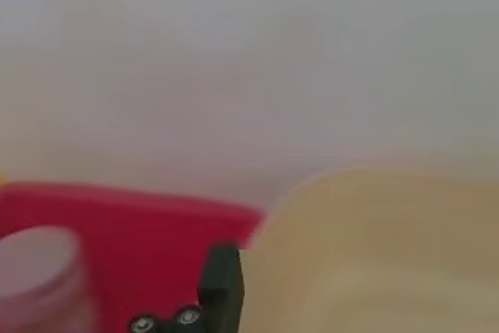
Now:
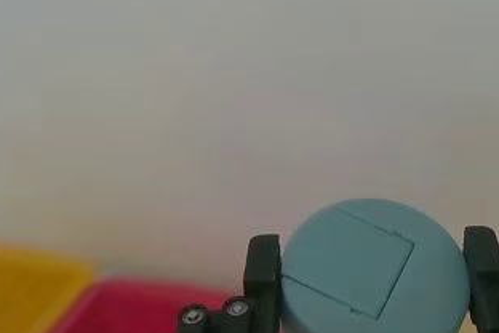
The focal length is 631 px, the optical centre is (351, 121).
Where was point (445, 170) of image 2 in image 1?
[344, 73]
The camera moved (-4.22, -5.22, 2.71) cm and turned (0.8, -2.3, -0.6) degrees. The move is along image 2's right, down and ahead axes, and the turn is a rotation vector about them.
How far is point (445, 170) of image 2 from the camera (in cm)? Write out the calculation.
Match in image 1: (344, 73)
Lens distortion: small
With the camera's turn undone = (344, 73) rotated by (-0.8, 2.3, 0.6) degrees = (370, 82)
Shift in y = 82 - 170 = -88 px
Pixels from centre = 82 - 121 = -39 px
Depth = (focal length · move down - pixels from centre · move ahead) / shift = (631 · (-5.22) - (-39) · 2.71) / (-88) = (-3293.82 - (-105.69)) / (-88) = -3188.13 / (-88) = 36.2 cm
